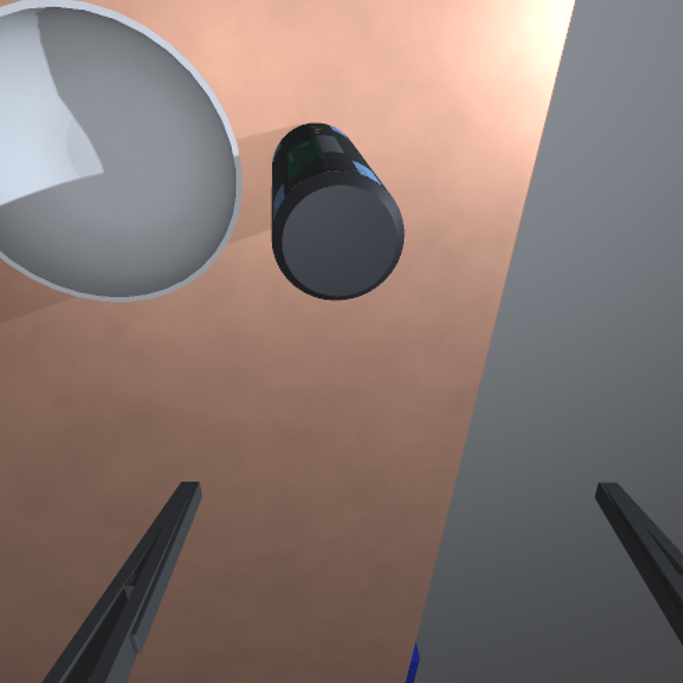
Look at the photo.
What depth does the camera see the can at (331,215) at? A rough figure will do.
Roughly 19 centimetres from the viewpoint.
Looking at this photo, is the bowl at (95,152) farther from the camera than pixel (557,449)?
No.
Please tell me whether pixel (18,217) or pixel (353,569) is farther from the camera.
I think pixel (353,569).
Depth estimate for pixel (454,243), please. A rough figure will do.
Its depth is about 35 centimetres.
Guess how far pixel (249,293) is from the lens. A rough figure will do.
Close to 35 centimetres.
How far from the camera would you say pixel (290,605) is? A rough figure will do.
It's roughly 54 centimetres from the lens.
